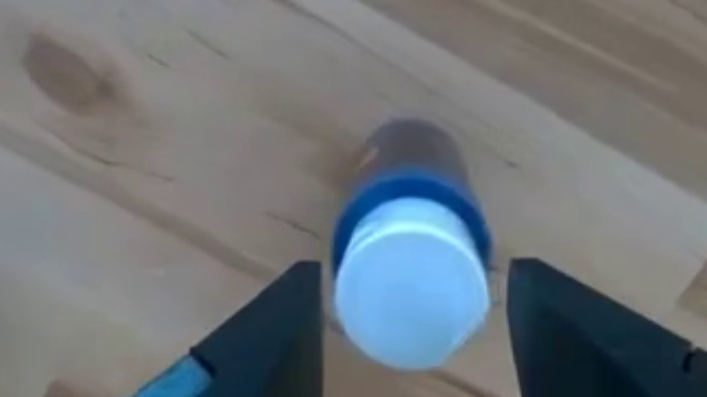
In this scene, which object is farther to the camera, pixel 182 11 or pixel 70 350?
pixel 70 350

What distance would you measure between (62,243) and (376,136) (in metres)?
0.11

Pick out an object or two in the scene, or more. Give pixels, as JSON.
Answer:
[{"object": "white cap", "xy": [411, 262]}]

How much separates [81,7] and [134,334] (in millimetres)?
109

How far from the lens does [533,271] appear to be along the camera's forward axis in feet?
0.32

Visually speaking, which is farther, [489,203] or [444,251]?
[489,203]

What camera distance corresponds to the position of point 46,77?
0.22 metres

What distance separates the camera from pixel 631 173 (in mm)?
217

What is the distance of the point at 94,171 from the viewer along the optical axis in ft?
0.75

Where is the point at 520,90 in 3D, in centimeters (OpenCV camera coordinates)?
(5.1, -3.3, 21.3)

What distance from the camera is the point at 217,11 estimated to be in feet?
0.70

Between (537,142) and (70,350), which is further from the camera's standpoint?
(70,350)

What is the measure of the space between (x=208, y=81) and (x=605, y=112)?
122 millimetres

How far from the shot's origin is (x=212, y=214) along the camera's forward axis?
0.754ft

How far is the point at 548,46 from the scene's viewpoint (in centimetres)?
20.9

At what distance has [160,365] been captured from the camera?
0.806ft

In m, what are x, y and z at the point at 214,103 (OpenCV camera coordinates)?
(-0.043, -0.030, 0.220)

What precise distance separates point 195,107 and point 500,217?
0.10m
